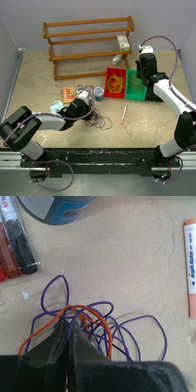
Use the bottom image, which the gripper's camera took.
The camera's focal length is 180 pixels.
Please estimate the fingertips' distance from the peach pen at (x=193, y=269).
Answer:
I estimate 173 millimeters.
